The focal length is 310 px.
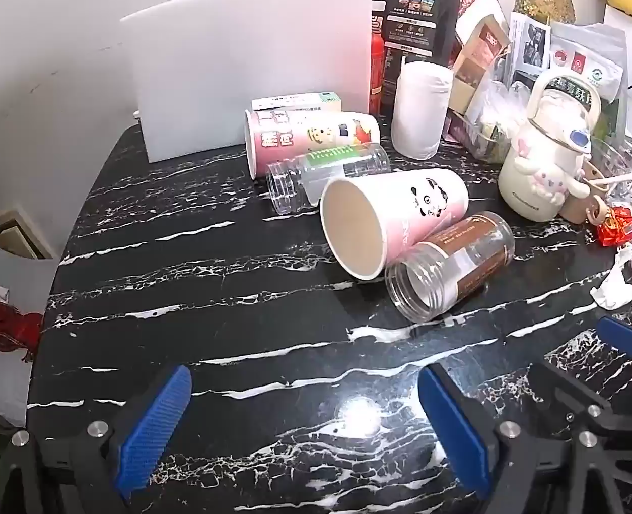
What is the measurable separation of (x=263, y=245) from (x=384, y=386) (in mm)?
181

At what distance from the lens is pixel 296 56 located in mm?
370

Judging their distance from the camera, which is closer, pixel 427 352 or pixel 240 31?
pixel 427 352

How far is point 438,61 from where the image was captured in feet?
1.265

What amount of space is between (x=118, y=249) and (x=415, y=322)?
0.336m

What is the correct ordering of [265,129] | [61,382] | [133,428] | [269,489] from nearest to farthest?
[133,428], [269,489], [61,382], [265,129]

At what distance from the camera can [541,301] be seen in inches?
10.39

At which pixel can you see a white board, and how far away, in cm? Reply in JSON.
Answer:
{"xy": [251, 63], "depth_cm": 36.9}

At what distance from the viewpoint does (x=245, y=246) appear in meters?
0.314

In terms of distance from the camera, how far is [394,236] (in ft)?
0.770

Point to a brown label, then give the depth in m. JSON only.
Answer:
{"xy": [484, 266], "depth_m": 0.233}

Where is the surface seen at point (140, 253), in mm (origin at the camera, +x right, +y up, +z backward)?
(-198, 6, -311)

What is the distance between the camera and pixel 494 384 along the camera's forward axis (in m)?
0.214

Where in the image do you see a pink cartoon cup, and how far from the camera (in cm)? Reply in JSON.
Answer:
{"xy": [311, 138], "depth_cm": 34.7}

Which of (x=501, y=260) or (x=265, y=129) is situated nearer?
(x=501, y=260)

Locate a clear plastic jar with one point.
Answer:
[326,174]

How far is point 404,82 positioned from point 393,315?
12.01 inches

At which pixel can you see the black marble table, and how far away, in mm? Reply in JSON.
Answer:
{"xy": [220, 315], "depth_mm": 262}

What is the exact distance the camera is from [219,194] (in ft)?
1.220

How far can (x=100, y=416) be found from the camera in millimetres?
192

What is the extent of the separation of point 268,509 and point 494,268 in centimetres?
26.4

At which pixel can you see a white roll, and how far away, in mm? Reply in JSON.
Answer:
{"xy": [422, 108], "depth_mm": 364}

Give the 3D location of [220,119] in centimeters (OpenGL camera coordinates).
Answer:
(-14.1, 20.9, -42.0)
